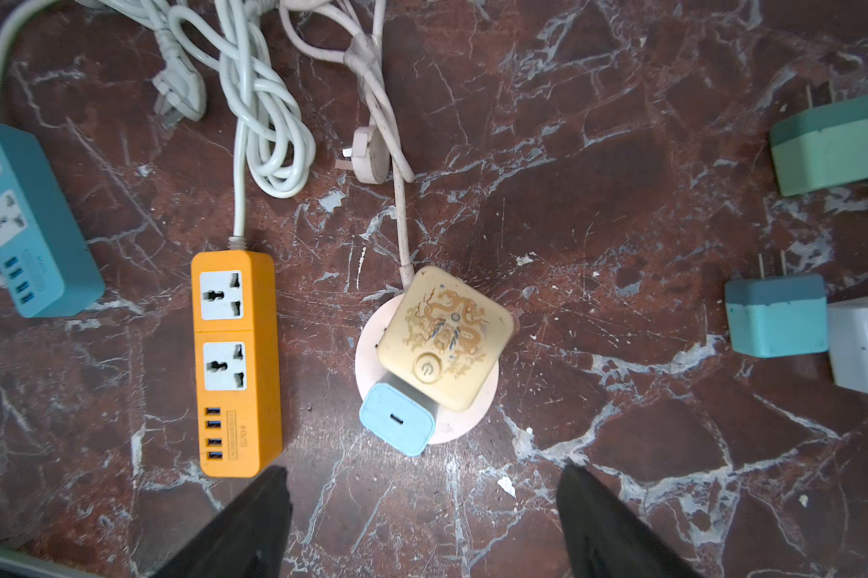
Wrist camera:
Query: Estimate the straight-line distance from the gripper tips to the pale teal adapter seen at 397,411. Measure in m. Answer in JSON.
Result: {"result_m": 0.095}
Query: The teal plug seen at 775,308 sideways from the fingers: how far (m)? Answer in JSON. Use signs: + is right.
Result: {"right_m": 0.216}
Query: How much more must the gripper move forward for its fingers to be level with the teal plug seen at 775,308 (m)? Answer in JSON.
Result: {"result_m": 0.116}
